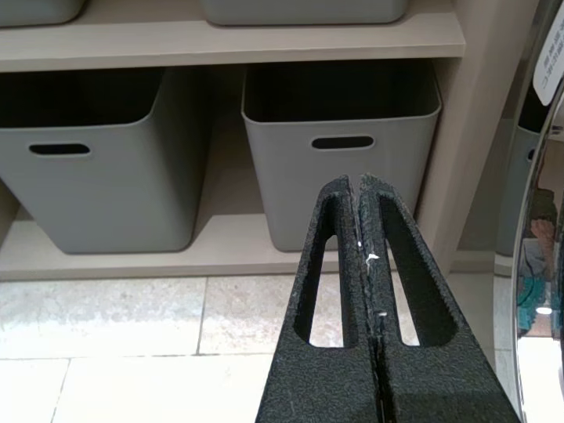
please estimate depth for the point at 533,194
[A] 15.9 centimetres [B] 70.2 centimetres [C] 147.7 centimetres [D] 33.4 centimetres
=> D
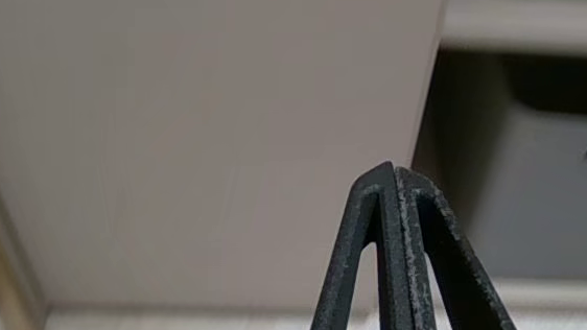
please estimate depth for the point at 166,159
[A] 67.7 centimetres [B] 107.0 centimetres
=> A
